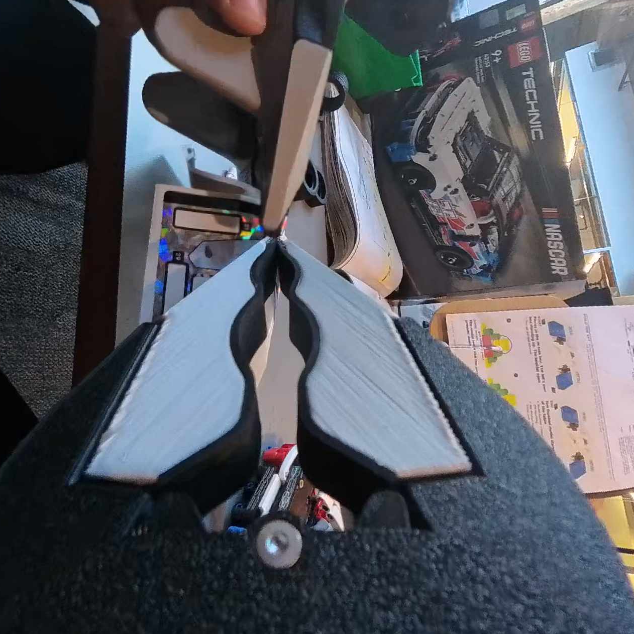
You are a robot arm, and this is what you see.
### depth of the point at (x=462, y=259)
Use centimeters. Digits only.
60.9

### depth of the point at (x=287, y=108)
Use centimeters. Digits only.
13.2

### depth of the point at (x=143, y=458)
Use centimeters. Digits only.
6.6

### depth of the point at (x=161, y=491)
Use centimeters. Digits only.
6.3

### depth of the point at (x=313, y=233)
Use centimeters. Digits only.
42.6

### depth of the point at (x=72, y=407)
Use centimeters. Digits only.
7.2

